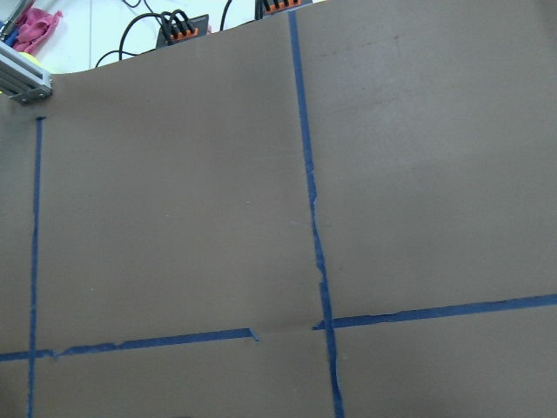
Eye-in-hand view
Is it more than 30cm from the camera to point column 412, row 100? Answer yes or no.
Yes
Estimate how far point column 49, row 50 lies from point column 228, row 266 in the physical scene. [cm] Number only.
63.6
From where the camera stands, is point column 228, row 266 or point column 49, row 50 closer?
point column 228, row 266
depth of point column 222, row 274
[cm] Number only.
48.1
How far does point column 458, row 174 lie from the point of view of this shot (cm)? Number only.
43.4
